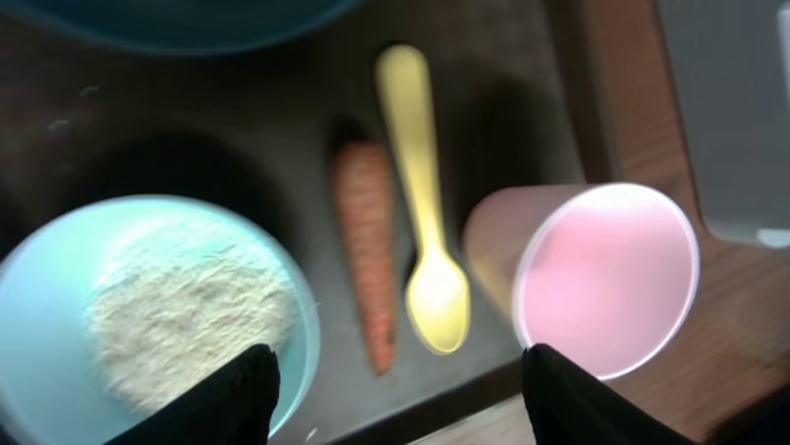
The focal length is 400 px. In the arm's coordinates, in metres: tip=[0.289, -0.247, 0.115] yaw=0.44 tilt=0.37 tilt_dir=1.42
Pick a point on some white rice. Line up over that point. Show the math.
White rice: pixel (193, 302)
Where the gripper would land: (352, 262)
Gap right in the image ≈ -0.075 m
Gap up in the image ≈ -0.019 m
Image right, in the arm's axes = (cos(yaw), sin(yaw)) = (cos(0.44), sin(0.44)) = (0.905, 0.426)
Image up, in the arm's axes = (-sin(yaw), cos(yaw)) = (-0.426, 0.905)
Move = gap right × image right + gap up × image up = -0.075 × (0.905, 0.426) + (-0.019) × (-0.426, 0.905) = (-0.060, -0.049) m
Target = tip + move = (0.289, -0.247) + (-0.060, -0.049) = (0.229, -0.296) m
Distance to move = √((-0.060)² + (-0.049)²) = 0.077 m
Already lined up (within 0.02 m)? 0.077 ≥ 0.02, so no
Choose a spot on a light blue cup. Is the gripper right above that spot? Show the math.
Light blue cup: pixel (58, 412)
Where the gripper would land: (352, 262)
Gap right in the image ≈ -0.124 m
Gap up in the image ≈ -0.057 m
Image right, in the arm's axes = (cos(yaw), sin(yaw)) = (cos(0.44), sin(0.44)) = (0.905, 0.426)
Image up, in the arm's axes = (-sin(yaw), cos(yaw)) = (-0.426, 0.905)
Move = gap right × image right + gap up × image up = -0.124 × (0.905, 0.426) + (-0.057) × (-0.426, 0.905) = (-0.088, -0.104) m
Target = tip + move = (0.289, -0.247) + (-0.088, -0.104) = (0.201, -0.351) m
Distance to move = √((-0.088)² + (-0.104)²) = 0.136 m
Lined up (within 0.02 m)? 0.136 ≥ 0.02, so no
